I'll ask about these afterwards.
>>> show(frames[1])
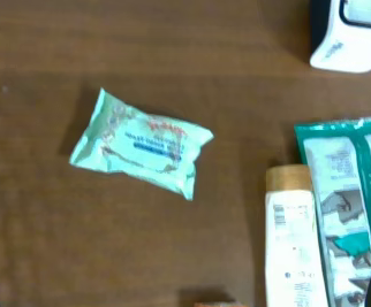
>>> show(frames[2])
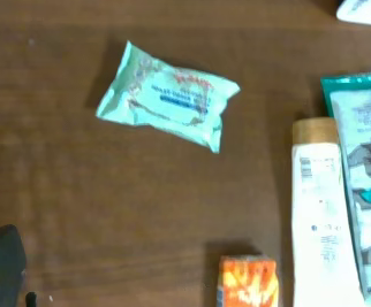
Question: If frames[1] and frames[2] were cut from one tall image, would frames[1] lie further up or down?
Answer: Up.

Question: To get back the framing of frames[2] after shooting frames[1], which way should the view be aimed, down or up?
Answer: Down.

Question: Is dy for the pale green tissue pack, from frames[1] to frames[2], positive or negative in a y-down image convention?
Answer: Negative.

